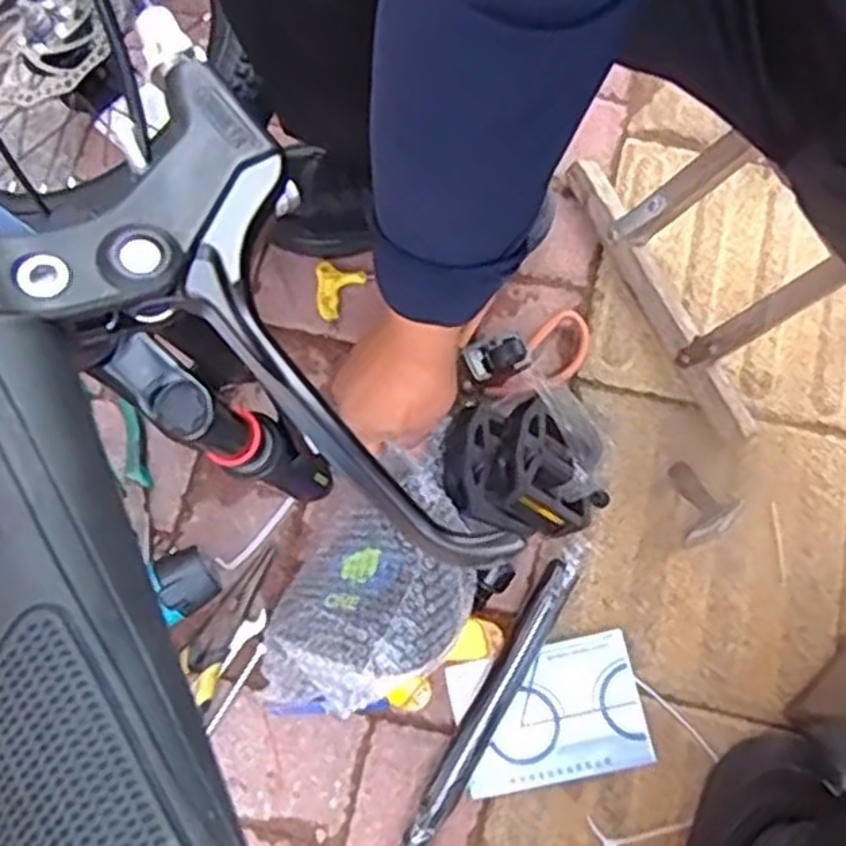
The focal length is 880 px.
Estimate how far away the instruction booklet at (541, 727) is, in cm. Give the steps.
Edge pixels: (453, 719), (635, 678)
Real span ≈ 14.5 cm
Apparent span = √((635 − 453)² + (719 − 678)²) = 187 px
Distance from the camera = focal length × real span ÷ apparent span = 880 × 14.5 ÷ 187 = 68.2 cm
